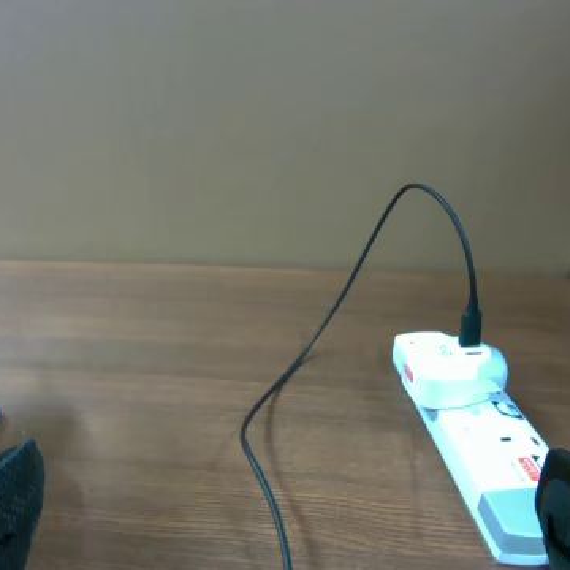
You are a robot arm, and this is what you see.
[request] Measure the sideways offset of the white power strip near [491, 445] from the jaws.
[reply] 12.7 centimeters right
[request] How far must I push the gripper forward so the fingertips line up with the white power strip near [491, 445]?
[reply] 18.4 centimeters
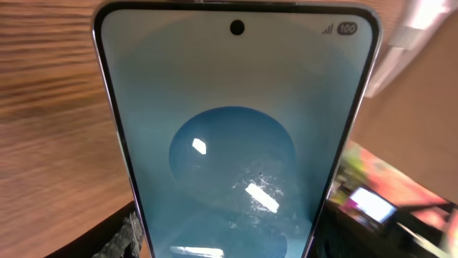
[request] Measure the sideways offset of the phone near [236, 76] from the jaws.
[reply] 0.3 centimeters right
